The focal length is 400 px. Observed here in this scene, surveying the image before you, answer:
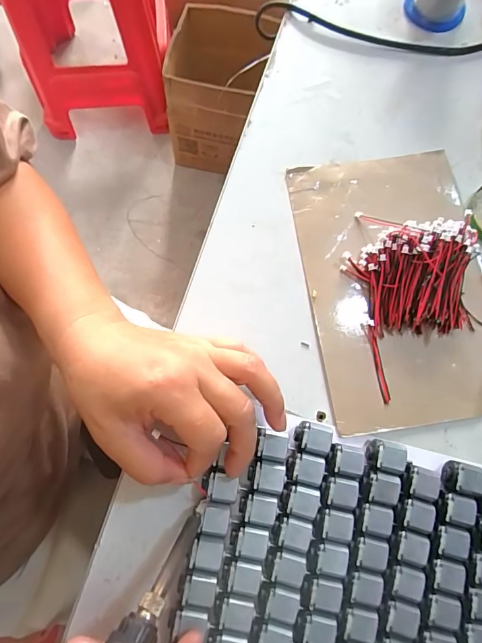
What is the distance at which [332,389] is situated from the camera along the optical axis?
28.3 centimetres

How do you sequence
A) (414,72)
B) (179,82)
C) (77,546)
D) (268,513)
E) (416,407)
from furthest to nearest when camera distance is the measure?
(179,82), (77,546), (414,72), (416,407), (268,513)

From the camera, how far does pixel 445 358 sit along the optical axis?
0.290 m

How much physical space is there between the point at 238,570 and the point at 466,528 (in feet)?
0.485

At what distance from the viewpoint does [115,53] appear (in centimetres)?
128.8

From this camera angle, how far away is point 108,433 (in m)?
0.216

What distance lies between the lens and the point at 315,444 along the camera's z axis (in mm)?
256

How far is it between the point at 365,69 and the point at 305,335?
0.242 meters

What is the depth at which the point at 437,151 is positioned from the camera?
329mm

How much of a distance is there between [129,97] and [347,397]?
3.604 feet

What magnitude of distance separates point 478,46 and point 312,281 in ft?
0.864

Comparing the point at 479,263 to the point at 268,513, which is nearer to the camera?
the point at 268,513

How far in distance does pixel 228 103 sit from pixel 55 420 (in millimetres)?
858

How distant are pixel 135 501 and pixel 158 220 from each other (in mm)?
994

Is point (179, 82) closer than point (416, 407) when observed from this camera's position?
No

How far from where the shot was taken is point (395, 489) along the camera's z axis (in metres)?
0.251

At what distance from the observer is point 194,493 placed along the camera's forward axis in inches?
10.22

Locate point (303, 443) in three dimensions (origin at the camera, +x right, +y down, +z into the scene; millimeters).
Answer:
(40, 80, 256)

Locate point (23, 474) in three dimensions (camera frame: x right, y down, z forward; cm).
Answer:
(-18.3, 12.9, 32.4)

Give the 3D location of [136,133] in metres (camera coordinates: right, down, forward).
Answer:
(-0.317, -0.566, 1.204)

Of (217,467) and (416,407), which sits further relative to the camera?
(416,407)

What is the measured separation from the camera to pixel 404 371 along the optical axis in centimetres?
28.7

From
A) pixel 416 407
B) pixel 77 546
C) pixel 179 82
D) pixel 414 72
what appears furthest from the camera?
pixel 179 82
